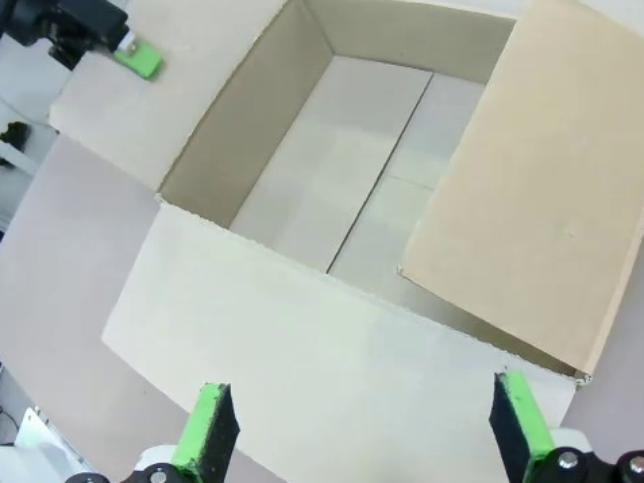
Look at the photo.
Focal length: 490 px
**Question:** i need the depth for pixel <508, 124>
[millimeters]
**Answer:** Roughly 264 mm

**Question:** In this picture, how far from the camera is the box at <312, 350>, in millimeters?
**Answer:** Roughly 292 mm

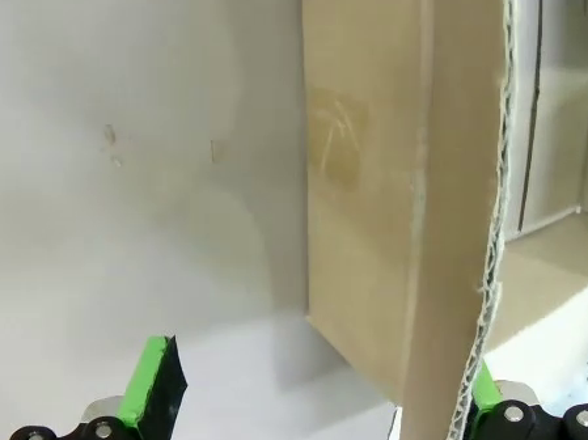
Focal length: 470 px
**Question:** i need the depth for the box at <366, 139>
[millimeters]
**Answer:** Roughly 210 mm

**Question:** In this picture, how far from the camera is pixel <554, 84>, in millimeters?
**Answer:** Roughly 369 mm

